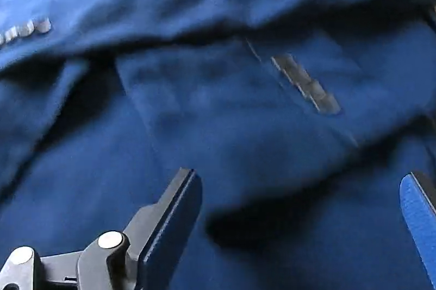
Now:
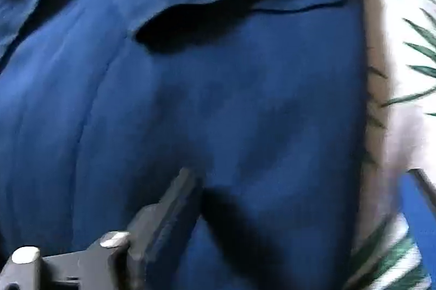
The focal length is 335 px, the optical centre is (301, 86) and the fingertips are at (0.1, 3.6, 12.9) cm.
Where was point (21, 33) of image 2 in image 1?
[39, 148]
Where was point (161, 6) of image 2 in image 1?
[232, 190]
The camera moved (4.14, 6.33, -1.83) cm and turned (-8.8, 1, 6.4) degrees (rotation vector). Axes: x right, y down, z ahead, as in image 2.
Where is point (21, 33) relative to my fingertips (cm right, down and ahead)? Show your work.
In image 1: (39, 148)
Lens distortion: too large to triangulate
Depth by eye: about 16.2 cm
Right of the camera: about -18.6 cm
Down from the camera: about -3.5 cm
From the fingertips = (right, down, depth) - fingertips = (-18.6, -3.5, 16.2) - (0.1, 3.6, 12.9) = (-18.7, -7.1, 3.3) cm
Is that point where the fingertips would close? no
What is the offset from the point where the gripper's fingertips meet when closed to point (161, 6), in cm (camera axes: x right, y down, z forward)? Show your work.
In image 1: (232, 190)
Lens distortion: too large to triangulate
Depth by eye: about 14.9 cm
Right of the camera: about -6.8 cm
Down from the camera: about -3.8 cm
From the fingertips = (right, down, depth) - fingertips = (-6.8, -3.8, 14.9) - (0.1, 3.6, 12.9) = (-6.9, -7.4, 2.0) cm
Is that point where the fingertips would close? no
